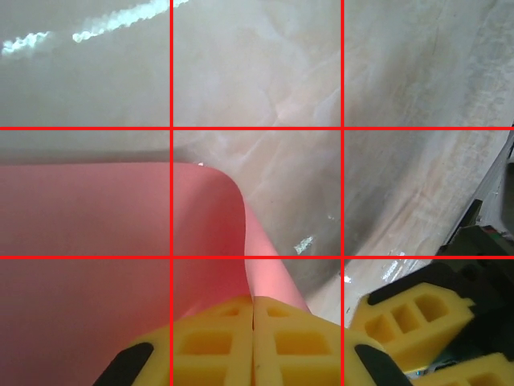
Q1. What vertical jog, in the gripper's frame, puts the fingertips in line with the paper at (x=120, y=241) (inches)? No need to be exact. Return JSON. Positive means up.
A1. {"up_in": 1}

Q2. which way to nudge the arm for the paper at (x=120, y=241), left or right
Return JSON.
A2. {"answer": "left"}

